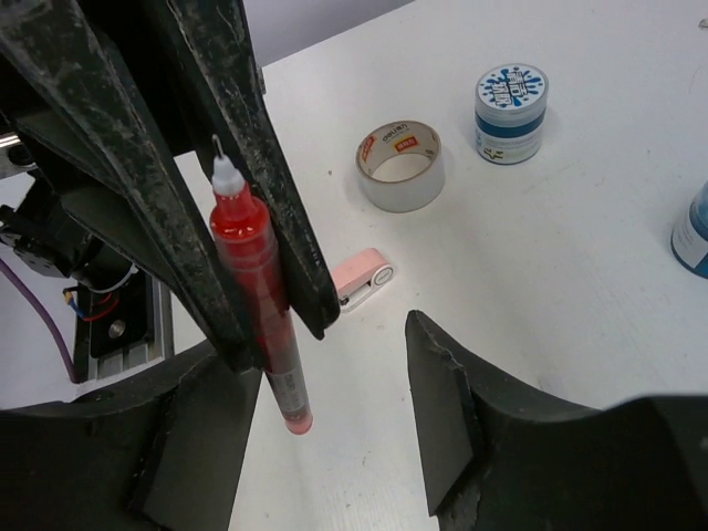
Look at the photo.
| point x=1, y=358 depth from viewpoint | 49.4 centimeters |
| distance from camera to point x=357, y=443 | 34.6 centimeters |
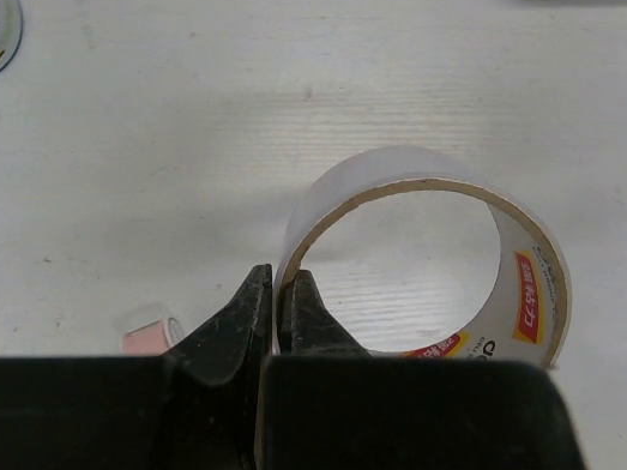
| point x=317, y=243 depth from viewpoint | 26.7 centimeters |
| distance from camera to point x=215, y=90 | 25.3 centimeters |
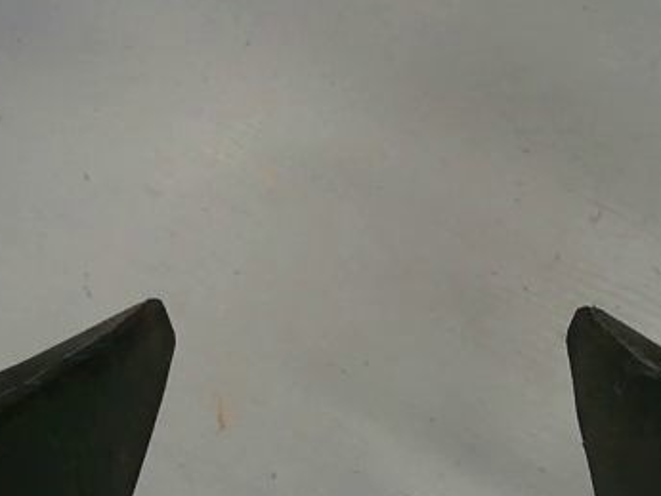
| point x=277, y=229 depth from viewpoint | 32.8 centimeters |
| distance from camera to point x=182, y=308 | 33.5 centimeters |
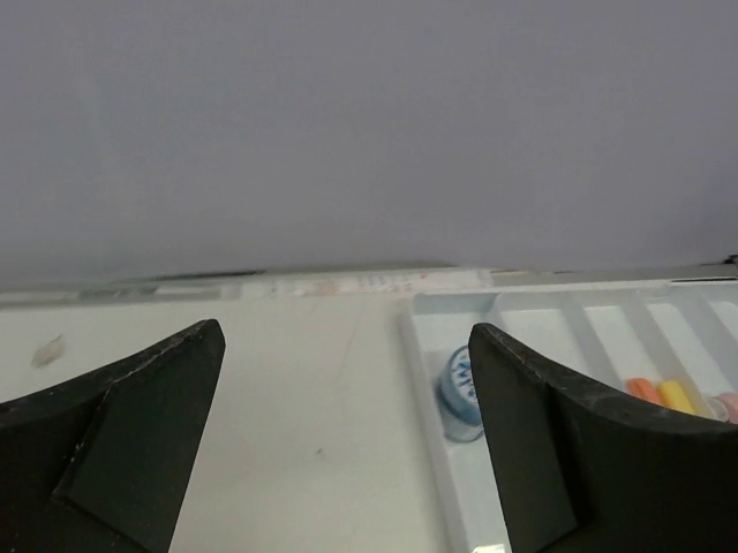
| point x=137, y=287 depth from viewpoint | 47.9 centimeters |
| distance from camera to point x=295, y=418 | 40.5 centimeters |
